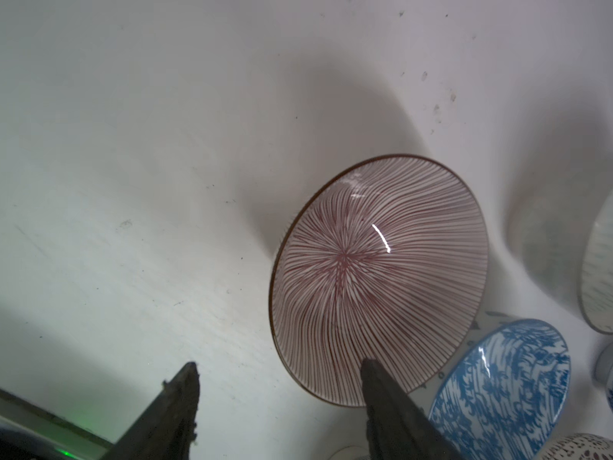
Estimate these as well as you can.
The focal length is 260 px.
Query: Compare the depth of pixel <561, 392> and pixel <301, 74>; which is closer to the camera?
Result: pixel <301, 74>
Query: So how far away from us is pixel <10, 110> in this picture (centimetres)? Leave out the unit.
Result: 10.4
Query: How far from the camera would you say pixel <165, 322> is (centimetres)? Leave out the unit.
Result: 14.6
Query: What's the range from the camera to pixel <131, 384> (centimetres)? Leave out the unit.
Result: 14.6
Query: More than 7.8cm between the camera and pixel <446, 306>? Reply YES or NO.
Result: YES
